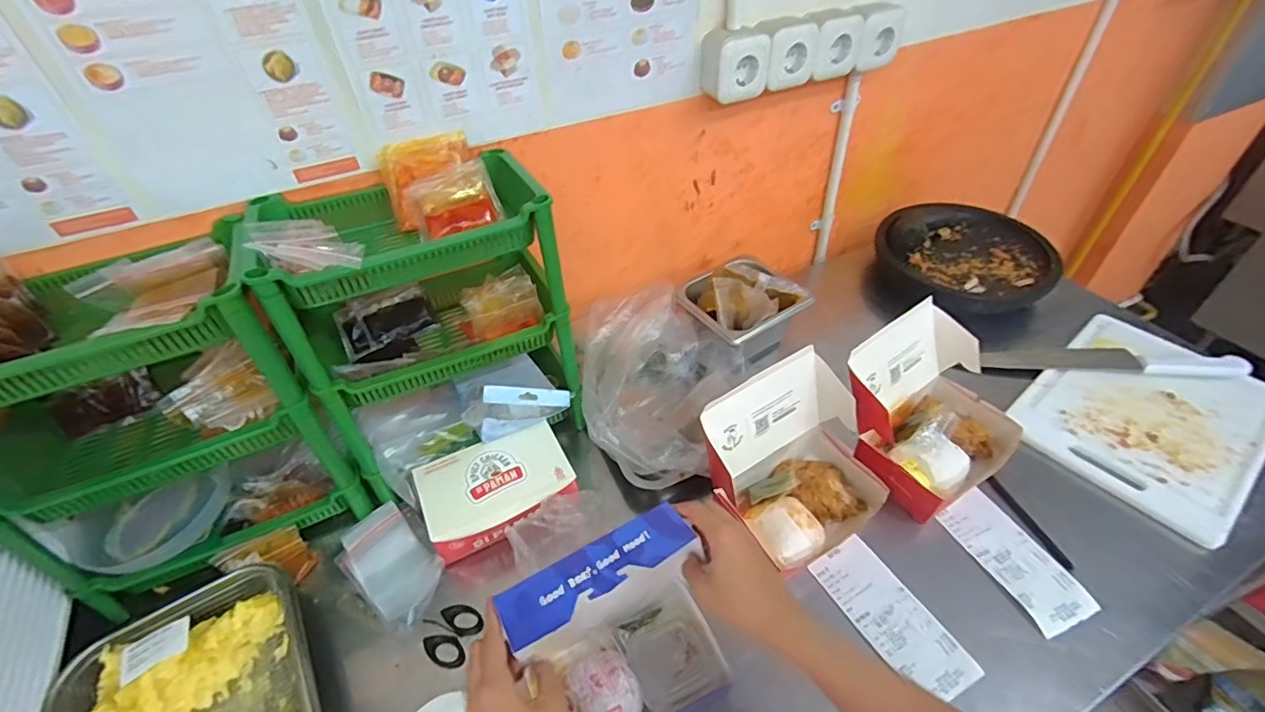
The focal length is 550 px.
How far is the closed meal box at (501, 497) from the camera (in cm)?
67.8
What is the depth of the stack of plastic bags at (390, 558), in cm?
65.1
